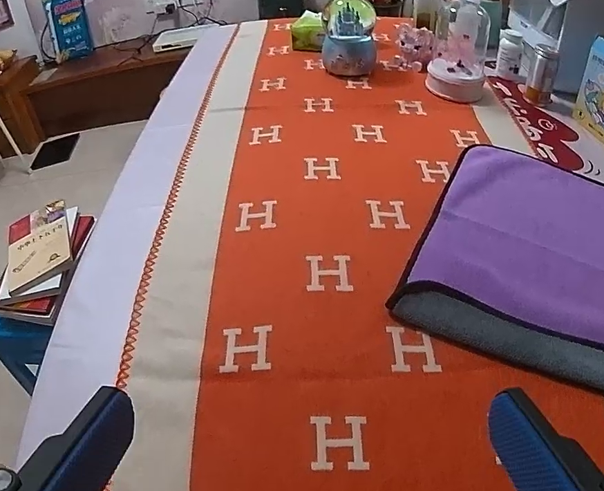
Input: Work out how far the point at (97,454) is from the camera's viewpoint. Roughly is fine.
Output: 0.09 metres
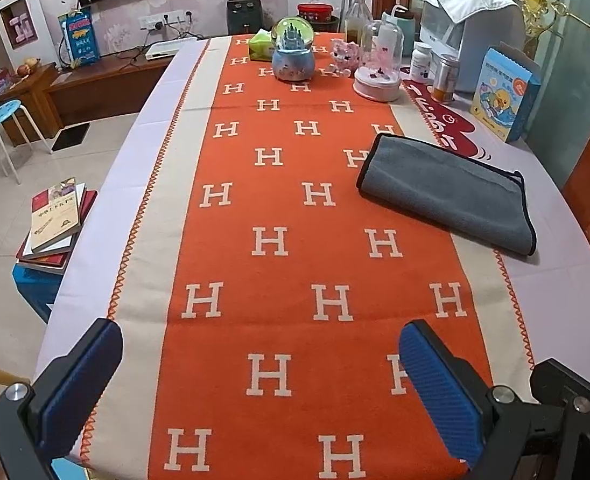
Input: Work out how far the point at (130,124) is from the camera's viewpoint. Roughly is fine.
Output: 1.92 metres
